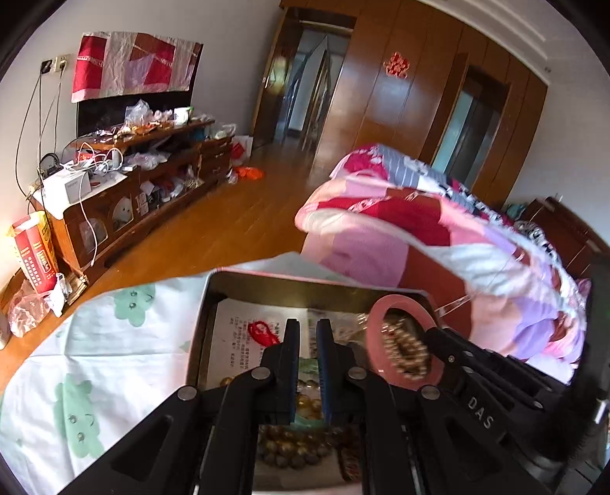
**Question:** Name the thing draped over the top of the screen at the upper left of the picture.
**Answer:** a red and white patterned cloth

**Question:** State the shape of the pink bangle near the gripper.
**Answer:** It is a round ring with an open middle.

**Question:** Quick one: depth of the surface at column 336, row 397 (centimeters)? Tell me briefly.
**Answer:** Estimated at 7 cm.

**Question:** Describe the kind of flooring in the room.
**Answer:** The floor is shiny brown wood or wood-look flooring.

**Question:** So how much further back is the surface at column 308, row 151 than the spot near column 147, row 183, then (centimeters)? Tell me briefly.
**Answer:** Just about 238 cm.

